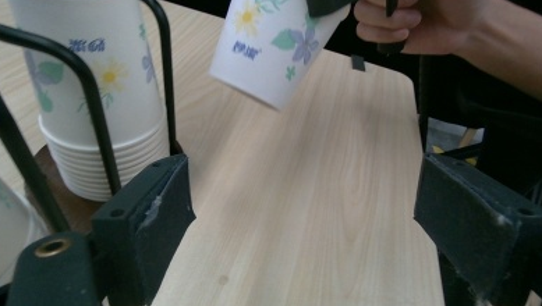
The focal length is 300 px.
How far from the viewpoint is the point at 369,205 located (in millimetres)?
268

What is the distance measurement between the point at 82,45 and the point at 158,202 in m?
0.106

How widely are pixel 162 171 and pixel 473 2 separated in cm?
27.0

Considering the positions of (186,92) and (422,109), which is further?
(422,109)

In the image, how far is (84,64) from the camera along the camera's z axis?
127 millimetres

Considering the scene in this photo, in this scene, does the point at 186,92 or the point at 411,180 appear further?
the point at 186,92

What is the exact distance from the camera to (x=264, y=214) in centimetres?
23.8

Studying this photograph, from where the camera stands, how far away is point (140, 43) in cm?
16.0

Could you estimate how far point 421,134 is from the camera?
374 mm

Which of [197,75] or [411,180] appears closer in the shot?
[411,180]

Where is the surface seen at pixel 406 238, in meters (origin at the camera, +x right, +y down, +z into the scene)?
(0.112, 0.071, 0.249)

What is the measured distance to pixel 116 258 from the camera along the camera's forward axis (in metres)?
0.065

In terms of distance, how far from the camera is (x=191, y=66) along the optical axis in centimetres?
37.5

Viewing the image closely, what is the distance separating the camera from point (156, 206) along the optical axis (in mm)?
74

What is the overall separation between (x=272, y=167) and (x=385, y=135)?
154 millimetres

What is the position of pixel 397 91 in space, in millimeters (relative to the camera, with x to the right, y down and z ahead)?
(184, -90, 435)

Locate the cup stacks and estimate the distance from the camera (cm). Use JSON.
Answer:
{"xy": [126, 103], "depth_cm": 16.5}
